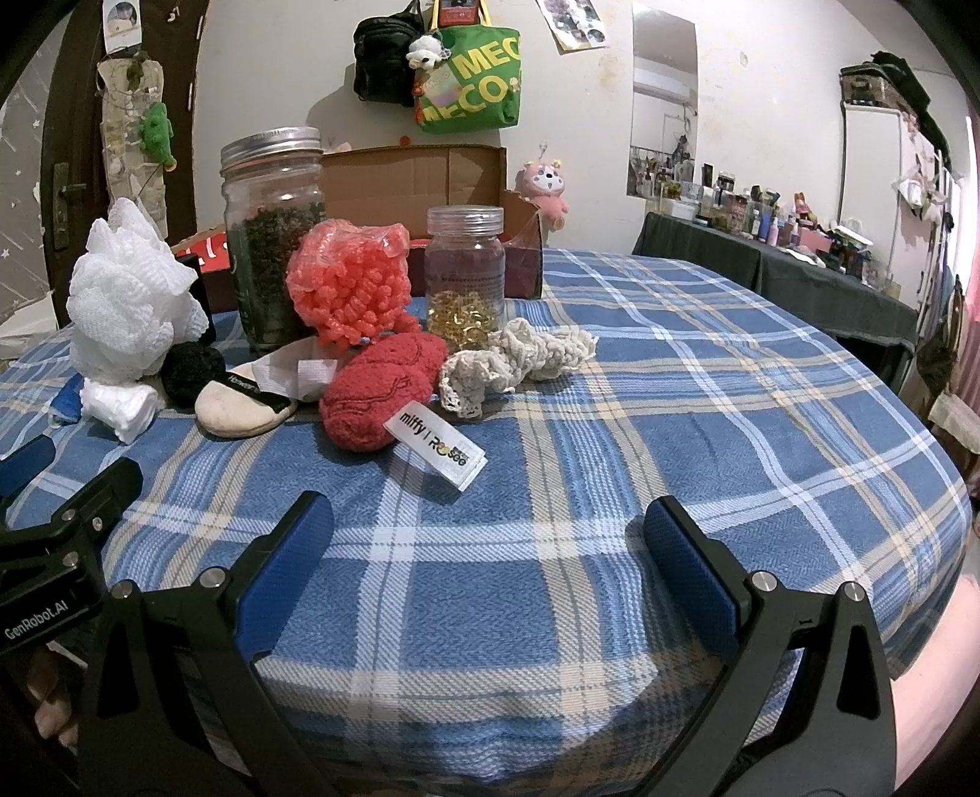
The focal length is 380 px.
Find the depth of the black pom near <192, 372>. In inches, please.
5.7
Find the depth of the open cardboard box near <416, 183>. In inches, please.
17.7
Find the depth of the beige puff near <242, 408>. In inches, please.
5.3
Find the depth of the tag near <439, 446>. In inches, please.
4.3
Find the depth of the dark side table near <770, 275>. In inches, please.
27.1
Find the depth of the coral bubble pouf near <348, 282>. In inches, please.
5.1
